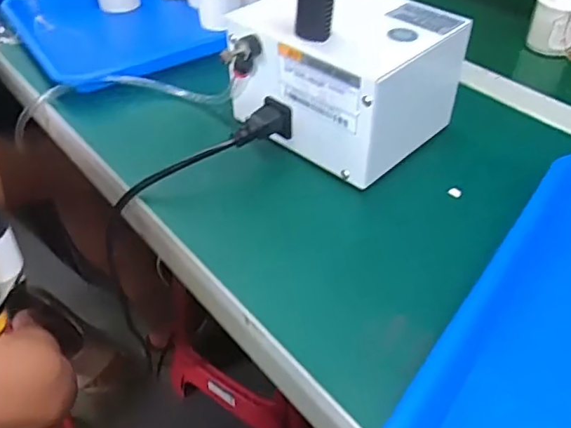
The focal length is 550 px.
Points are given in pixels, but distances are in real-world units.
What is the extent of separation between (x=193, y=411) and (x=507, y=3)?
39.11 inches

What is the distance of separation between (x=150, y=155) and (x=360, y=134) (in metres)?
0.189

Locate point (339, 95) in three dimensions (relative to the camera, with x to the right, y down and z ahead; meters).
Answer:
(0.040, -0.088, 0.407)

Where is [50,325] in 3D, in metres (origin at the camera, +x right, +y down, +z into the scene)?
(-0.471, 0.222, 1.089)

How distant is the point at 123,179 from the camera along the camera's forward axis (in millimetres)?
455

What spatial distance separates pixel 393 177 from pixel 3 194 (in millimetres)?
663

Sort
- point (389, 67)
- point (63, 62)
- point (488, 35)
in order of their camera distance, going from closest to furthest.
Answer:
point (389, 67) < point (63, 62) < point (488, 35)

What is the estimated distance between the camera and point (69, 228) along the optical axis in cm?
101.0

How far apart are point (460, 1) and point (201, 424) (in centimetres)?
98.9

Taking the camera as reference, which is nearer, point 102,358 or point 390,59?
point 390,59

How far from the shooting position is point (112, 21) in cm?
72.5

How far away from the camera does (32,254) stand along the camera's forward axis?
1.091m

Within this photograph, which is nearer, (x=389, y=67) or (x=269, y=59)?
(x=389, y=67)

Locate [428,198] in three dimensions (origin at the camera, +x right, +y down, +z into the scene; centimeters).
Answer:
(11.6, -1.3, 44.6)

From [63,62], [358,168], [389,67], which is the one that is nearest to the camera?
[389,67]

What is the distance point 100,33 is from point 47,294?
1.855ft

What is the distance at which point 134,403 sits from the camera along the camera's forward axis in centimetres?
112.4

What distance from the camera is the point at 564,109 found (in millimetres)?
536

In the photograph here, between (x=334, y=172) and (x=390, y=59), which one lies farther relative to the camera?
(x=334, y=172)

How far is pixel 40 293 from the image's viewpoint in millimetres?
1055

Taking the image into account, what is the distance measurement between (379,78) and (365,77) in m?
0.011

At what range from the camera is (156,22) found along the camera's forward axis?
2.449ft

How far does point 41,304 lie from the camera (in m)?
1.070
